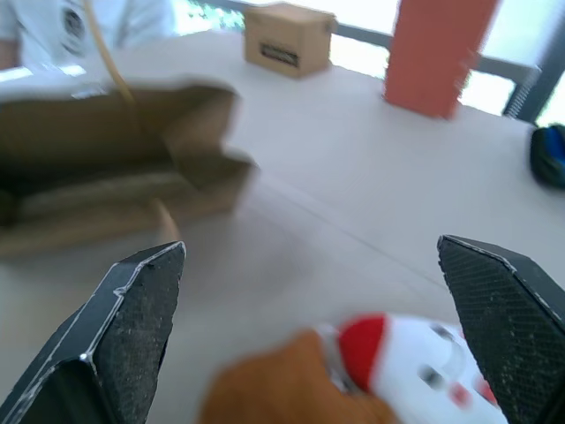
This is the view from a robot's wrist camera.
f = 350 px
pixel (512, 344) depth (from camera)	7 centimeters
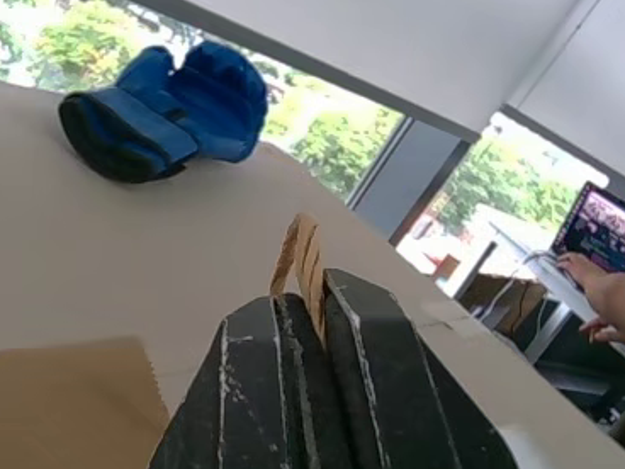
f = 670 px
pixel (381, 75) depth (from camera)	113 centimeters
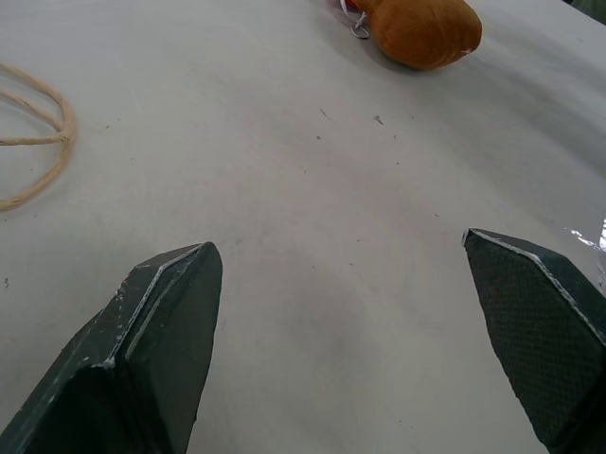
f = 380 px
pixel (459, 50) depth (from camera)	29 centimeters
